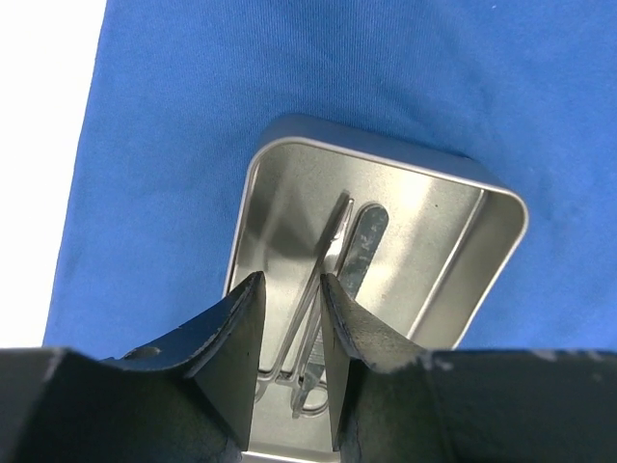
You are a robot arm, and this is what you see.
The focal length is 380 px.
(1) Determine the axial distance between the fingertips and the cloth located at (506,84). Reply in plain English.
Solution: That'd be 3.6 cm.
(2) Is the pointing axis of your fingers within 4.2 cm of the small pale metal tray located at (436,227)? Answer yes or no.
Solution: No
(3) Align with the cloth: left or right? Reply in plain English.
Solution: For the cloth, it's right.
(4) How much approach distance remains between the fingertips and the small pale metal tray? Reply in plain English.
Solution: Still 1.6 cm.
